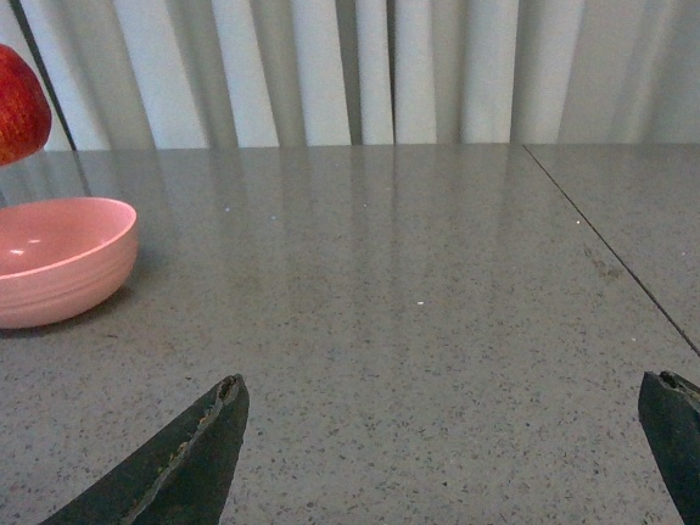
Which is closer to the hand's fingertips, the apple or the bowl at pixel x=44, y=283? the bowl
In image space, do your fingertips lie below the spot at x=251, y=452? no
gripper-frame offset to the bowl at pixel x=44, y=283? left: 218 mm, down: 80 mm, forward: 173 mm
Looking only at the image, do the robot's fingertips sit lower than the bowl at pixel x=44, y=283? yes
